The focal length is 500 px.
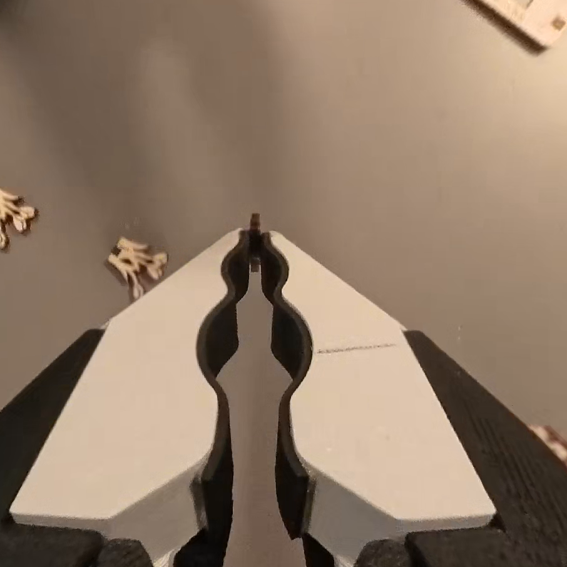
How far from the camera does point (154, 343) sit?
0.302 feet

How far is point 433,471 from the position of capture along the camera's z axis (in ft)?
0.234

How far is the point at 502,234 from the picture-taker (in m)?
0.182

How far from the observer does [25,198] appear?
18.2cm

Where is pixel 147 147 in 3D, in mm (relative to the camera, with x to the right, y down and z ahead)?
(-51, -50, 181)

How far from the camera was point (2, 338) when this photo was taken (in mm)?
184

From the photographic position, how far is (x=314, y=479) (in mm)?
70

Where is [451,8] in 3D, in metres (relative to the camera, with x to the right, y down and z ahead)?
(0.057, -0.095, 0.178)

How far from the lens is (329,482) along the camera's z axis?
0.069 metres

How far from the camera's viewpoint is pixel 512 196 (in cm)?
18.1

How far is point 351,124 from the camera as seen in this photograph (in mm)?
180
